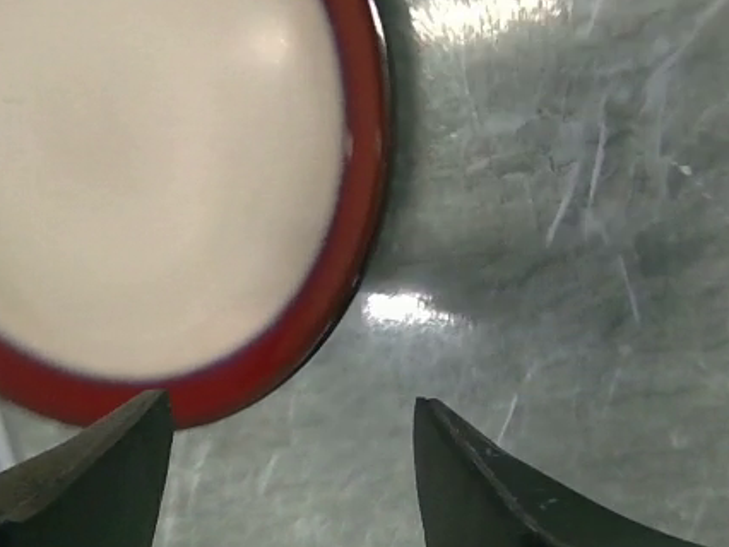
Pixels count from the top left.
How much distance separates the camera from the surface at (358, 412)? ~22.5 centimetres.
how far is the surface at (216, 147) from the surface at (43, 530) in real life ~14.1 centimetres.
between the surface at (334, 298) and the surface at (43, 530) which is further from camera The surface at (334, 298).
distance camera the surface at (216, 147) ~20.1 centimetres.
